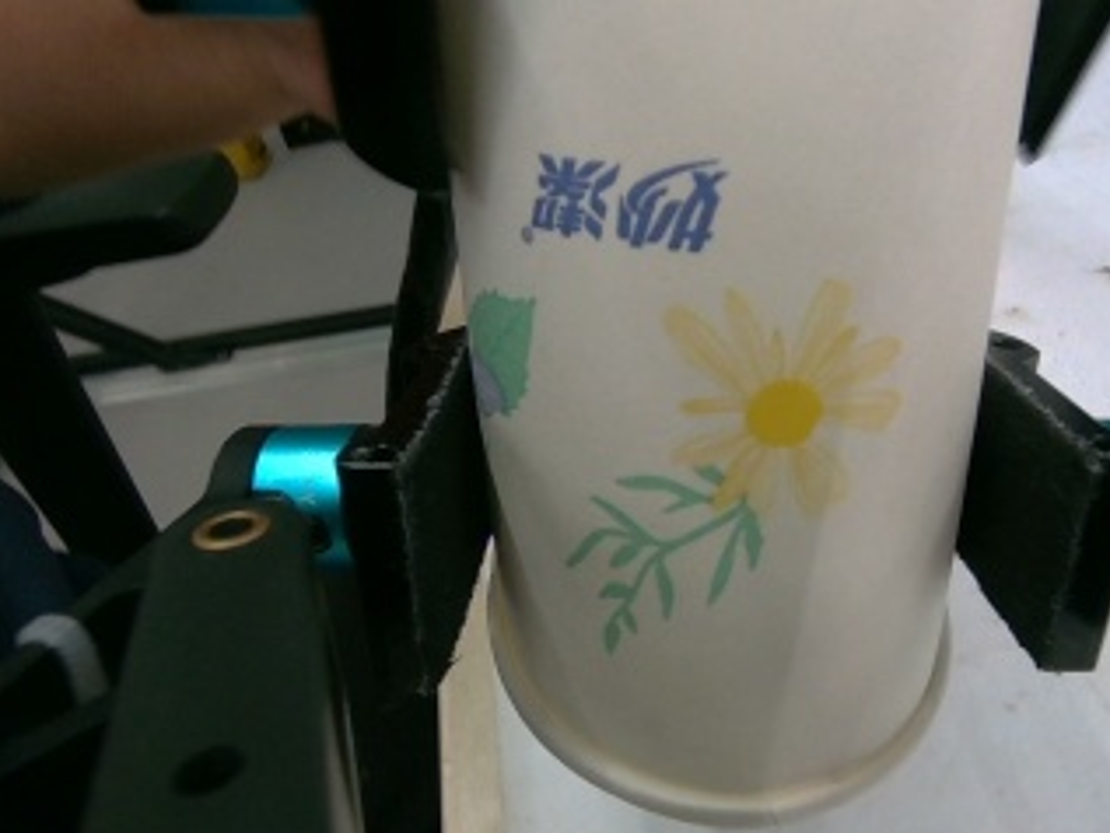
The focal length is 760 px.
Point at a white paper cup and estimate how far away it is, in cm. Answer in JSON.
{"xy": [737, 159], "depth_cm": 6.5}
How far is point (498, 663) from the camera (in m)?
0.105
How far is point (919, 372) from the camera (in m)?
0.077
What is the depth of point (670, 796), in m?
0.092
